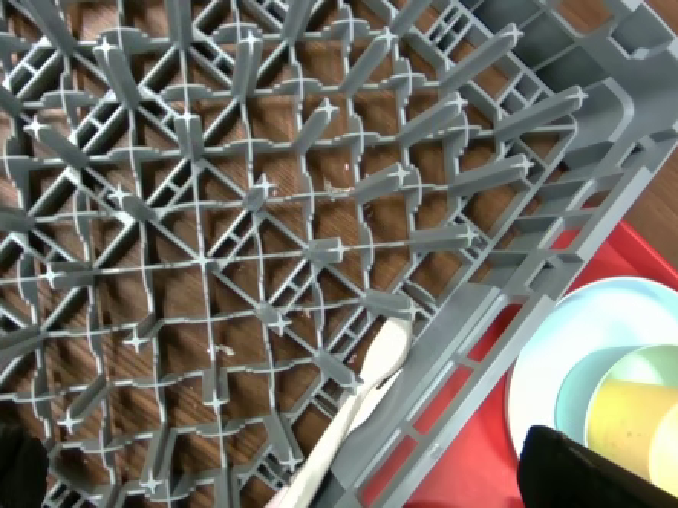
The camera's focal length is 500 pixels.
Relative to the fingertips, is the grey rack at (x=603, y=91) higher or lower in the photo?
higher
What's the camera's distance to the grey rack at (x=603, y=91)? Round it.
13 inches
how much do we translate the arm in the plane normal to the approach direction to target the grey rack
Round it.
8 inches to the right; 2 inches up
